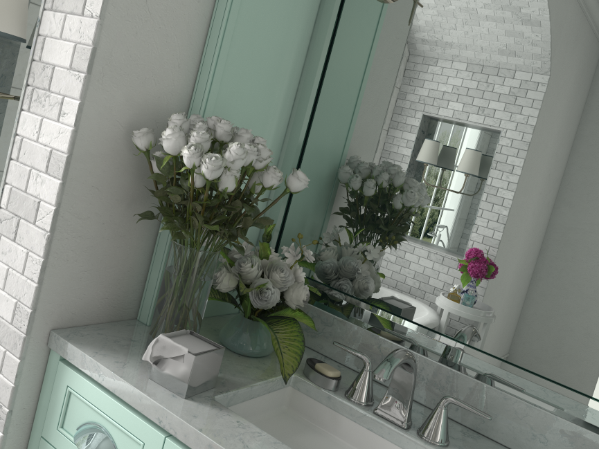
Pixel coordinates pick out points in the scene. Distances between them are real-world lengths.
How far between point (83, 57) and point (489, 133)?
109 cm

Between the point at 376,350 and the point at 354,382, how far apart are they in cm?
20

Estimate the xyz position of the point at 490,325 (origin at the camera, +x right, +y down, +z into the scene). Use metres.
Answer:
(0.52, 0.27, 1.70)

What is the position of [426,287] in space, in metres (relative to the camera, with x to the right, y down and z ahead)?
(0.37, 0.18, 1.80)

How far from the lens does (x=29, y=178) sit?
1555 mm

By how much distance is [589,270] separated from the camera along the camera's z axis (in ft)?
5.16

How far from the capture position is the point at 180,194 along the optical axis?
4.89 ft

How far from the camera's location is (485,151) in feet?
5.64

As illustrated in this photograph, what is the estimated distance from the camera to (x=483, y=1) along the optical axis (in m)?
1.73

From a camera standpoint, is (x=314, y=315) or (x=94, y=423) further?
(x=314, y=315)

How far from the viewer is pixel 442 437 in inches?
61.6

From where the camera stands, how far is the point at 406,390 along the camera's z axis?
162 cm

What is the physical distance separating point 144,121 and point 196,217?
33 centimetres

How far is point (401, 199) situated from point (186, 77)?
2.39 feet

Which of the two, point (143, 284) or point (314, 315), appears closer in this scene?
point (143, 284)

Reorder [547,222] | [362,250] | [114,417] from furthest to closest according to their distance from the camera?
[362,250]
[547,222]
[114,417]

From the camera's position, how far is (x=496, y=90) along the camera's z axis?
171 cm

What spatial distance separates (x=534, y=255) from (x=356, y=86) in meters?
0.74

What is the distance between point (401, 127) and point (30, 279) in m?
1.12

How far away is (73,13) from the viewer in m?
1.48

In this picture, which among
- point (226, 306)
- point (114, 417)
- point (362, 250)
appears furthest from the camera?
point (226, 306)

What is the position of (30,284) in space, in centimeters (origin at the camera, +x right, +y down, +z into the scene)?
(-67, 15, 153)

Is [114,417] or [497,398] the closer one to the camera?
[114,417]
